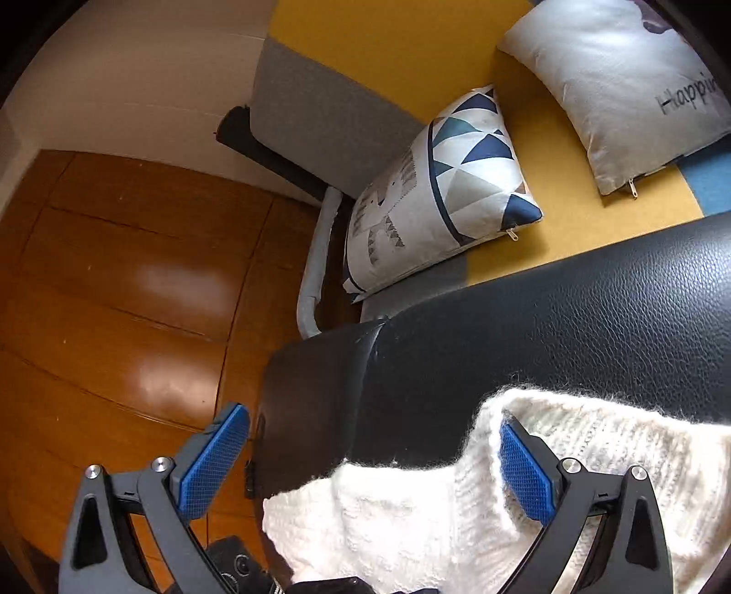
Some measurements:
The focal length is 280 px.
> Which is further off, point [171, 450] or point [474, 104]?
Point [171, 450].
> Looking at this photo, what's the depth of point [500, 401]? Report lengths in metres.
0.115m.
> So how far away from us is point [488, 358] in this picture? Report lengths in metres.
0.143m.
> Depth to point [427, 87], please. Report lengths in metres.
0.406m.
> What's the range from the camera to point [473, 283]? Report lengths in metres.
0.414m.
> From where this photo was taken, how far away is point [255, 108]? Report lengths in metres.
0.583m.
